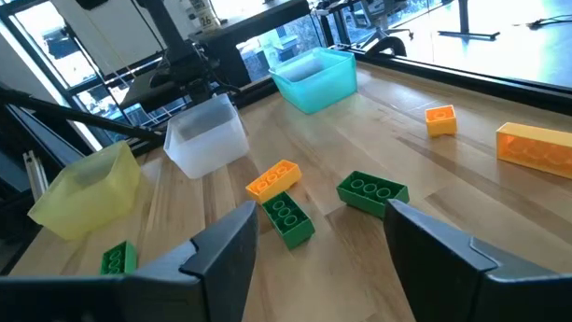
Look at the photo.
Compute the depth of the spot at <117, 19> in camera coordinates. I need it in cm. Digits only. 257.5
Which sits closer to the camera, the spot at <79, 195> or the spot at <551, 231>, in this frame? spot at <551, 231>
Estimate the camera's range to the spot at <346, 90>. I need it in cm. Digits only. 55.1
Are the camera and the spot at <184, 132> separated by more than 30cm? yes
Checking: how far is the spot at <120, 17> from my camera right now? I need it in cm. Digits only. 257.6
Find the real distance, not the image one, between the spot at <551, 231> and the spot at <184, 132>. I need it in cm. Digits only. 58.9
